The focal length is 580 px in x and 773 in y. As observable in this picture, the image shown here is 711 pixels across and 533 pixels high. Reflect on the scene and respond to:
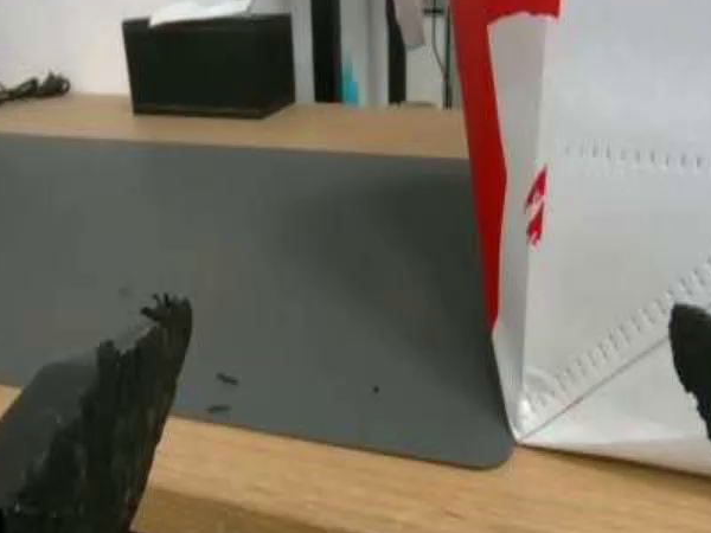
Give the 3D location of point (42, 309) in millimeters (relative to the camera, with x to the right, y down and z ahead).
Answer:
(-202, 21, 381)

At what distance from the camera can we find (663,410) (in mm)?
238

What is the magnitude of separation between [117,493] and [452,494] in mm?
183

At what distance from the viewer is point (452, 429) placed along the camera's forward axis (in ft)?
0.917

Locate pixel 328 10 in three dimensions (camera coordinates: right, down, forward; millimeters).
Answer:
(-43, -326, 1004)

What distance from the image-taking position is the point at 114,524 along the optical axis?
9.4cm

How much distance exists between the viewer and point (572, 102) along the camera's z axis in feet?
0.747

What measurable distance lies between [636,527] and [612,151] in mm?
119

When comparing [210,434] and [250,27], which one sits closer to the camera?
[210,434]

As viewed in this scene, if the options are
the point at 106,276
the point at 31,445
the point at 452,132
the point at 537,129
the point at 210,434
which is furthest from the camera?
the point at 452,132

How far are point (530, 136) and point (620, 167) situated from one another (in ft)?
0.121

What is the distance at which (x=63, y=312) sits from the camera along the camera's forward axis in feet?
1.238

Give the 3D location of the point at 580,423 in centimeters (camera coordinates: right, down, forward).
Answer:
(10.3, 5.4, 25.5)

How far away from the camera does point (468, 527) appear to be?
23.9 cm

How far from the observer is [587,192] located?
23.2 cm

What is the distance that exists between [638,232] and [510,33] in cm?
8.2

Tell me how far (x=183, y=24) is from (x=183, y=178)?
274mm

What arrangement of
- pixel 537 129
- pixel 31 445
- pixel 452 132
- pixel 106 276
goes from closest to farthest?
pixel 31 445, pixel 537 129, pixel 106 276, pixel 452 132

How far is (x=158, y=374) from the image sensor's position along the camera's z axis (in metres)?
0.113

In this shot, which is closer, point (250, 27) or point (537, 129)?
point (537, 129)

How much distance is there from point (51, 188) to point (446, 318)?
0.421 m

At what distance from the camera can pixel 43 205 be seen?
539 mm

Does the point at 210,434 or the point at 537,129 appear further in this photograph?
the point at 210,434
